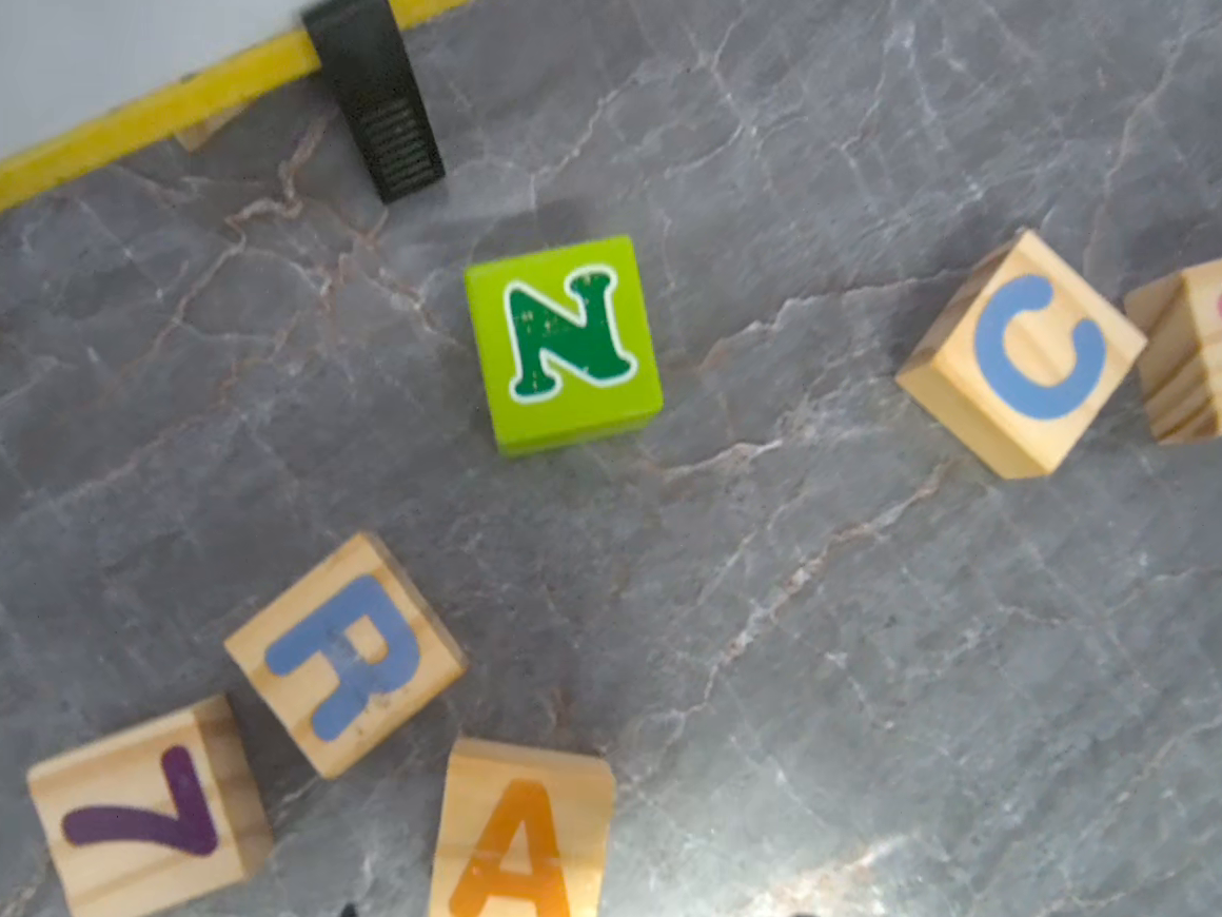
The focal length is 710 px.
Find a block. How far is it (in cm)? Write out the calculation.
Position in the image: (1017, 367)
Edge pixels: (953, 297), (1092, 422)
Size in the image = sqrt((1092 - 953)^2 + (422 - 297)^2) = 187 px
True size ≈ 3.2 cm
Depth = focal length * true size / size in the image = 710 * 3.2 / 187 = 12.1 cm
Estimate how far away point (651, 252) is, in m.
0.136
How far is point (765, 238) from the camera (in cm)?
13.7
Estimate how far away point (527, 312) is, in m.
0.117
